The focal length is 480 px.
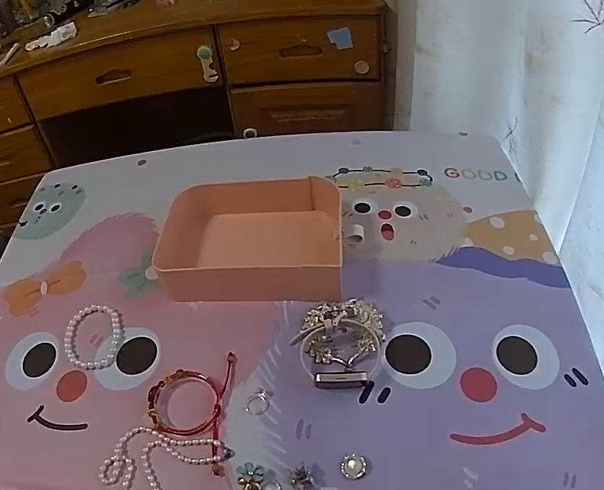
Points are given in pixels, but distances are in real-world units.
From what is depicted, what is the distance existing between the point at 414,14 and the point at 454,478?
66.3 centimetres

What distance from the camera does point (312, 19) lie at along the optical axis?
93.1 cm

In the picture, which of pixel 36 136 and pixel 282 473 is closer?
pixel 282 473

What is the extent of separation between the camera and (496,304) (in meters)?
0.44

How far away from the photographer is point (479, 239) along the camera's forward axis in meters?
0.50

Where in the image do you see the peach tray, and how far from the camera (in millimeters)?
[249, 243], 509 millimeters

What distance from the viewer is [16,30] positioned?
123.5 cm

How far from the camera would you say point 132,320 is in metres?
0.45

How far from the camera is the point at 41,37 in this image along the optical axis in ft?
3.38

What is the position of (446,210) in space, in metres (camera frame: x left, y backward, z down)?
(-0.164, -0.534, -0.044)

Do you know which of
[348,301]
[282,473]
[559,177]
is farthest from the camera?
[559,177]

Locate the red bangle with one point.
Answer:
[186, 408]

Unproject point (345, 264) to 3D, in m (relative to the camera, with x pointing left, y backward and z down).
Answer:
(-0.044, -0.481, 0.020)

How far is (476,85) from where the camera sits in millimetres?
656

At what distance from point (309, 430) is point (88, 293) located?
0.29 meters

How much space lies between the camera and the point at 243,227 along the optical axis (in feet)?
1.73

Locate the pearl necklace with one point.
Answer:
(142,468)

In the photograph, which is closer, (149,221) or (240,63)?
(149,221)

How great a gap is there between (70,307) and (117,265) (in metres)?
0.07

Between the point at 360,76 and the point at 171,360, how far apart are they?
2.687ft
